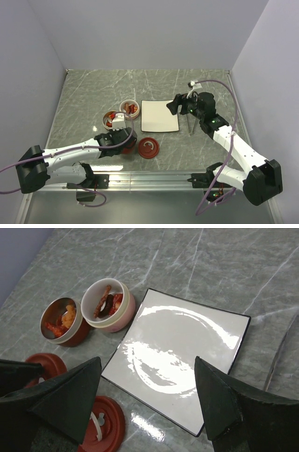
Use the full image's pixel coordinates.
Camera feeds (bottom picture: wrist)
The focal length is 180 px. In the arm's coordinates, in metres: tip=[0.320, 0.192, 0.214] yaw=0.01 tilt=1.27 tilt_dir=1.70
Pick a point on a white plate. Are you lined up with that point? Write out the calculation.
White plate: pixel (186, 335)
Where the gripper would land if lowered straight down: (189, 387)
Gap right in the image ≈ 0.002 m
Gap up in the image ≈ 0.096 m
Image right, in the arm's axes = (cos(yaw), sin(yaw)) = (cos(0.01), sin(0.01)) = (1.000, 0.010)
Image up, in the arm's axes = (-sin(yaw), cos(yaw)) = (-0.010, 1.000)
Move = gap right · image right + gap up · image up = 0.002 · (1.000, 0.010) + 0.096 · (-0.010, 1.000) = (0.001, 0.096) m
Target = tip + move = (0.320, 0.192) + (0.001, 0.096) = (0.321, 0.288) m
Length of the move = √(0.001² + 0.096²) = 0.096 m
Lined up (within 0.02 m)? 0.096 ≥ 0.02, so no
